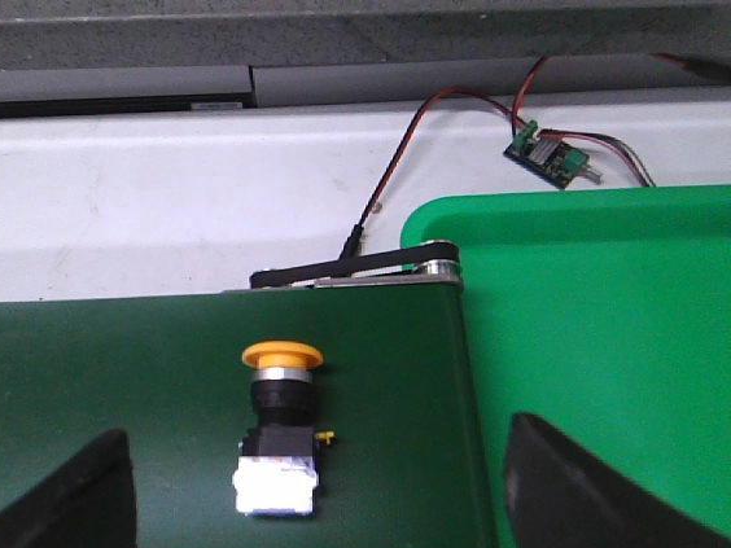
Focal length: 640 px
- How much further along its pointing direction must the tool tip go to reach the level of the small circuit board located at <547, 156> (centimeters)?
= 35.3
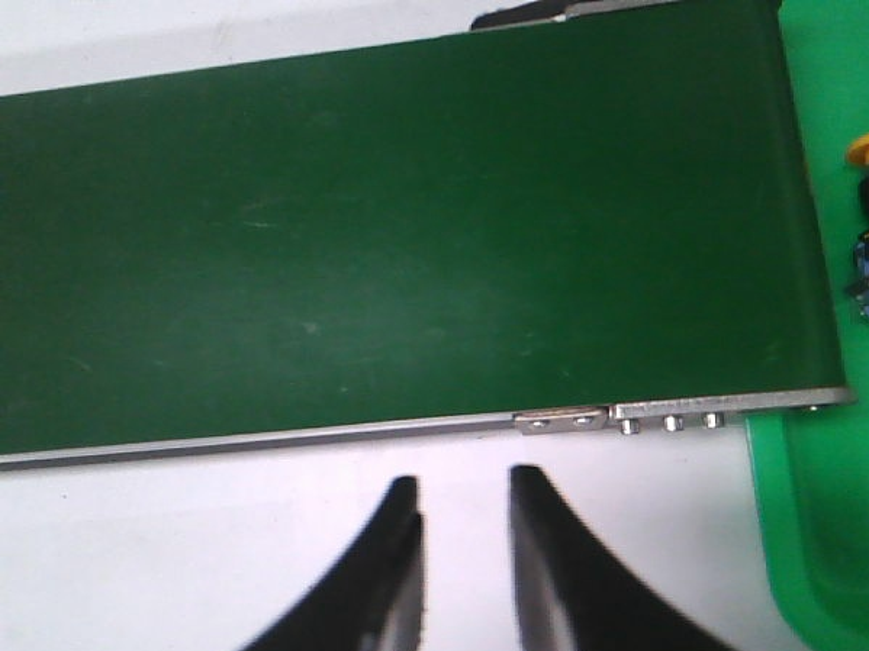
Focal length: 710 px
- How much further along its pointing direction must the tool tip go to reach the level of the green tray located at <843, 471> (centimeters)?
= 15.9
